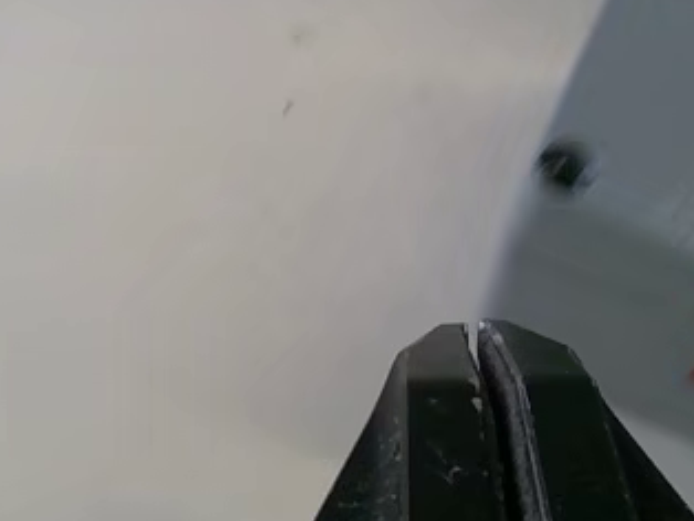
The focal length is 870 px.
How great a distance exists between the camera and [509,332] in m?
0.101

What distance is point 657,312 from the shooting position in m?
0.111

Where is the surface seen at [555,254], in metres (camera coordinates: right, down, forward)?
(0.027, -0.001, 0.110)

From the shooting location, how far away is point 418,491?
2.56 inches

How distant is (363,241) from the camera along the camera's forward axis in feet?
0.557

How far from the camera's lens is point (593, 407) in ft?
0.250

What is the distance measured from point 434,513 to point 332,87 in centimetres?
13.5

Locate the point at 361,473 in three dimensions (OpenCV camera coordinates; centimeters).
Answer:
(0.1, 1.7, 7.1)

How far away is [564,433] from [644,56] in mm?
59

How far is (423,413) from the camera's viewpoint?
7.4 cm

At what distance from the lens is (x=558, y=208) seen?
102mm

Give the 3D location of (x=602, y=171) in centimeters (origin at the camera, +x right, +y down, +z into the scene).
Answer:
(3.0, -1.0, 10.1)

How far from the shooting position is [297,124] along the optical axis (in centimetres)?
18.2

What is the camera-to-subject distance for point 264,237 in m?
0.170
